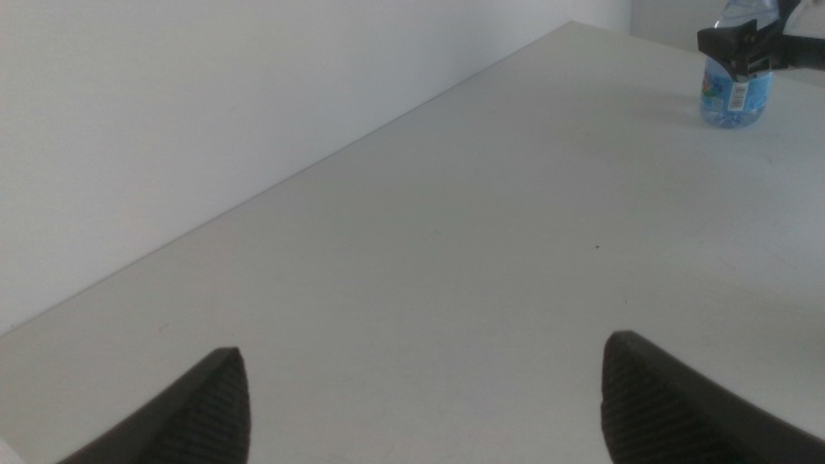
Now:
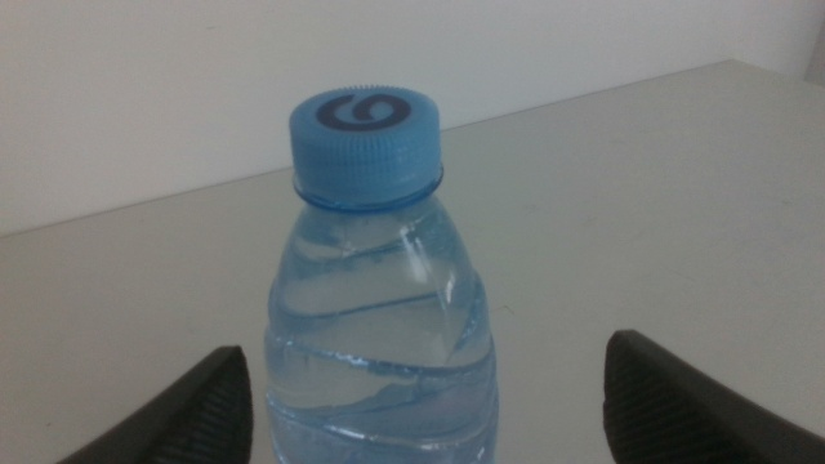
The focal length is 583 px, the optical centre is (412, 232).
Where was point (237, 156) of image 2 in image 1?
[256, 184]
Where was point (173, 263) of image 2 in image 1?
[247, 260]
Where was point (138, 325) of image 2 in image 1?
[247, 296]
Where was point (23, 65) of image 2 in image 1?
[129, 170]
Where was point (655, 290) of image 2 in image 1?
[512, 209]
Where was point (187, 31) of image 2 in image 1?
[213, 122]
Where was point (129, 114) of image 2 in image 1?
[190, 179]
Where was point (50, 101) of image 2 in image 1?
[147, 185]
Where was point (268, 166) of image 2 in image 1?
[275, 184]
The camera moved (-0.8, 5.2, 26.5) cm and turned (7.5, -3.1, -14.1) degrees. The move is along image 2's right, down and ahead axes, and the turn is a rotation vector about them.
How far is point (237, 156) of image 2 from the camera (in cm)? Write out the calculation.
Match in image 1: (256, 184)
Lens distortion: small
With the camera's turn undone = (256, 184) rotated by (-7.5, 3.1, 14.1) degrees = (297, 228)
Disparity in y = 228 − 156 = 72 px
Pixels from centre = 228 − 232 = -4 px
Depth = (focal length × move down − pixels from centre × move ahead) / disparity = (583 × 5.2 − (-4) × 26.5) / 72 = (3031.6 − (-106)) / 72 = 3137.6 / 72 = 43.6 cm
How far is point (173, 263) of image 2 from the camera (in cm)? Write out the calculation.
Match in image 1: (247, 260)
Lens distortion: small
With the camera's turn undone = (247, 260) rotated by (-7.5, 3.1, 14.1) degrees = (268, 298)
Disparity in x = 268 − 173 = 95 px
Pixels from centre = 268 − 412 = -144 px
Depth = (focal length × move right − pixels from centre × move ahead) / disparity = (583 × (-0.8) − (-144) × 26.5) / 95 = (-466.4 − (-3816)) / 95 = 3349.6 / 95 = 35.3 cm
